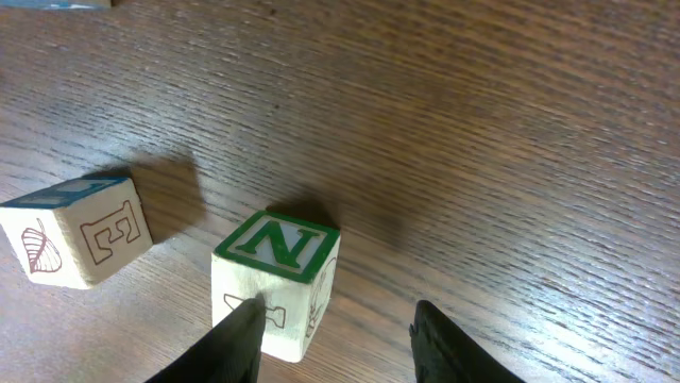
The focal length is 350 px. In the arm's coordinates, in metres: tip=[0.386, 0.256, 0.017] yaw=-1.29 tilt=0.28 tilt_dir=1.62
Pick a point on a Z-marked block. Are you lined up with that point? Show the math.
Z-marked block: pixel (74, 225)
Where the gripper would land: (356, 267)
Gap right in the picture ≈ -0.087 m
Gap up in the picture ≈ 0.016 m
Picture right, in the arm's axes = (cos(yaw), sin(yaw)) = (cos(-1.29), sin(-1.29)) = (0.277, -0.961)
Picture up, in the arm's axes = (-sin(yaw), cos(yaw)) = (0.961, 0.277)
Move = gap right × picture right + gap up × picture up = -0.087 × (0.277, -0.961) + 0.016 × (0.961, 0.277) = (-0.009, 0.088) m
Goal = tip + move = (0.386, 0.256) + (-0.009, 0.088) = (0.377, 0.344) m
Length of the move = √((-0.009)² + 0.088²) = 0.088 m
Lined up (within 0.02 m)? 0.088 ≥ 0.02, so no
